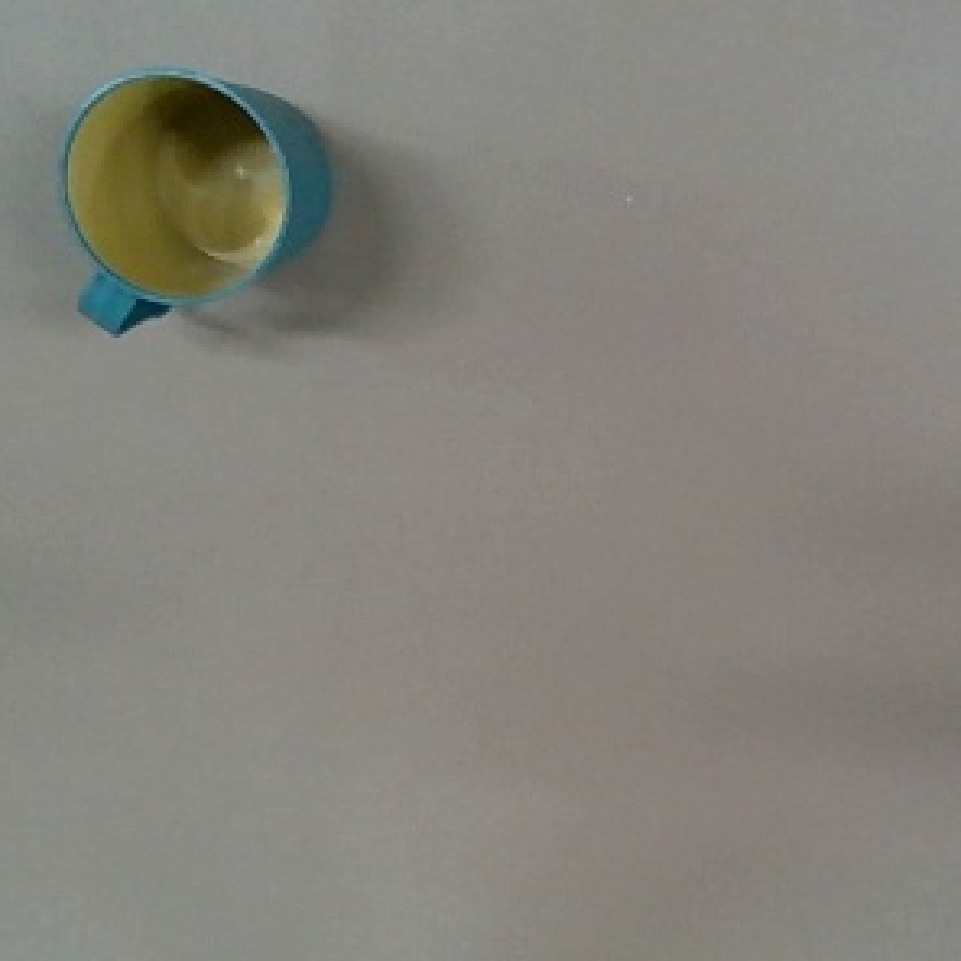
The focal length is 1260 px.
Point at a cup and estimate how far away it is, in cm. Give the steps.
Location: (196, 180)
Edge pixels: (73, 221), (321, 133)
Size in pixels = √((321 - 73)² + (221 - 133)²) = 263 px
Real size ≈ 10.6 cm
Depth = focal length × real size / size in pixels = 1260 × 10.6 / 263 = 50.8 cm
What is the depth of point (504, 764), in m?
0.636
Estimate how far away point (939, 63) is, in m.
0.536
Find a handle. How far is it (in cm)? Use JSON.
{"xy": [112, 303], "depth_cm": 48.5}
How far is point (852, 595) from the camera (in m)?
0.617
